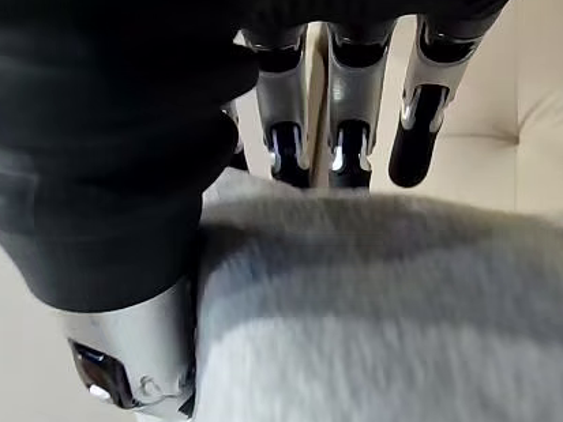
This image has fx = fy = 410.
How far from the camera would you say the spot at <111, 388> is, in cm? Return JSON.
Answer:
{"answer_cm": 7.4}
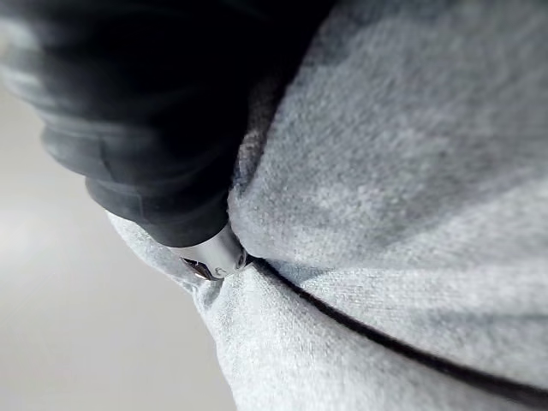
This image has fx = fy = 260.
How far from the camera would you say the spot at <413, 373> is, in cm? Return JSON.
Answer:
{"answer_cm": 4.1}
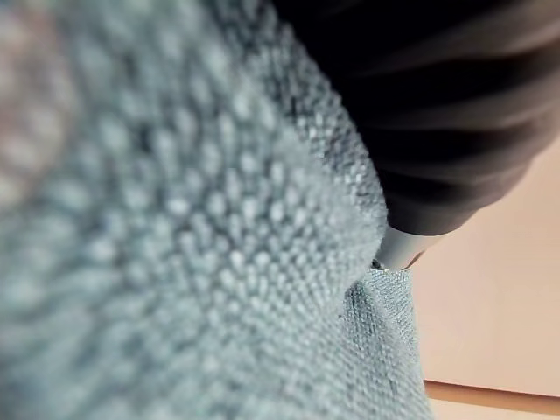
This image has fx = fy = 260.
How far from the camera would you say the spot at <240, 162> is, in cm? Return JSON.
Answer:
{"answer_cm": 5.8}
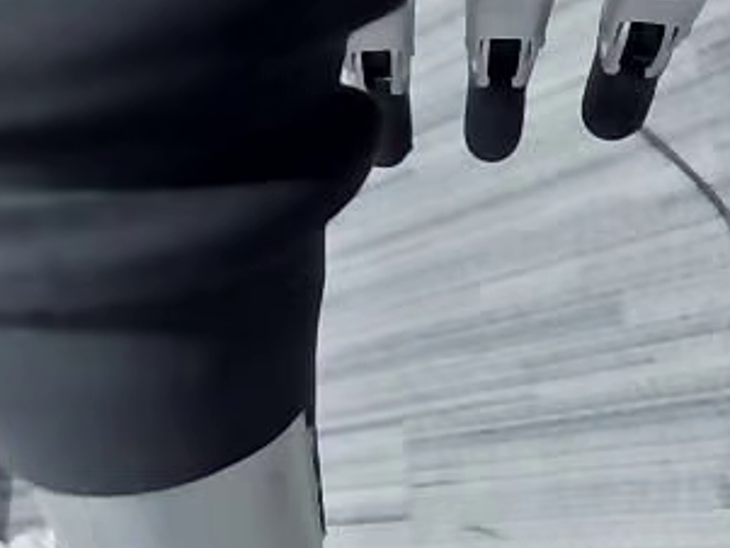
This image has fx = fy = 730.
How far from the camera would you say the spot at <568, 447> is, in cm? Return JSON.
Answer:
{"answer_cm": 71.6}
